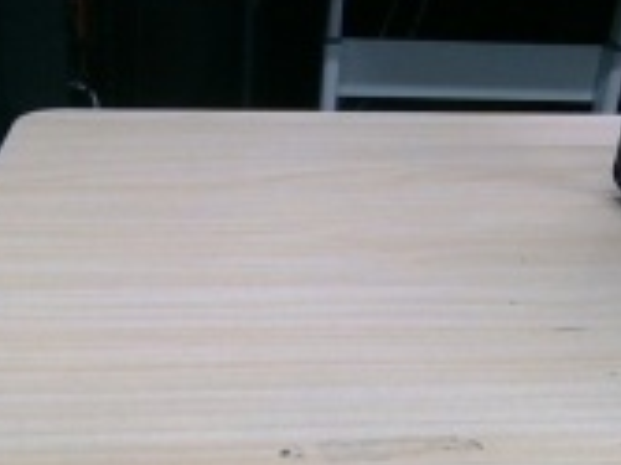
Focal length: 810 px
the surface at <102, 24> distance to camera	75 in
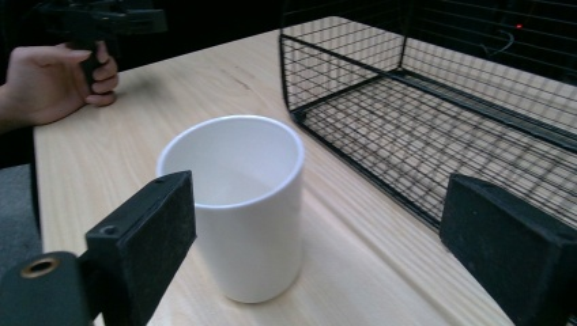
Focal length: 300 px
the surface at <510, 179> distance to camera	10 in
